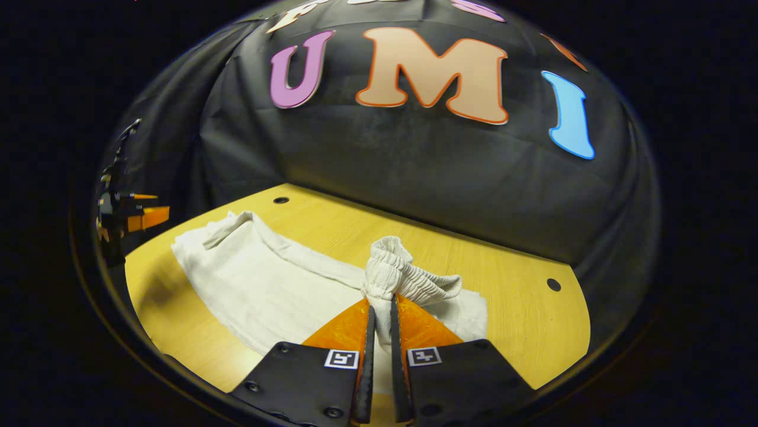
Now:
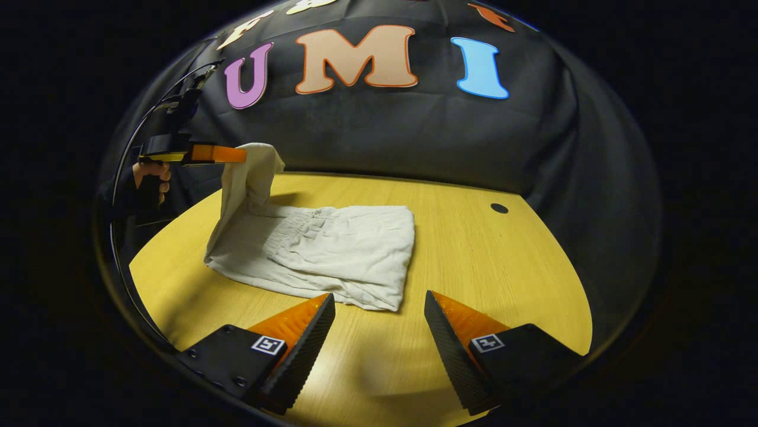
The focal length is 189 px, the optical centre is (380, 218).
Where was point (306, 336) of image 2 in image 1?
on the gripper
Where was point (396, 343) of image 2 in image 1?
out of view
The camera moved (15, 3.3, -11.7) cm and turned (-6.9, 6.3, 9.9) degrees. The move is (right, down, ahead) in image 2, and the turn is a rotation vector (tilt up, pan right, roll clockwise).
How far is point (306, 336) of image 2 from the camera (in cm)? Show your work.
Same point in image 1: it moves with the camera, so can't triangulate
Estimated depth ≈ 8.0 cm
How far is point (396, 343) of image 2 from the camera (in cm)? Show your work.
Same point in image 1: out of view, so can't triangulate
Estimated depth ≈ 17.5 cm
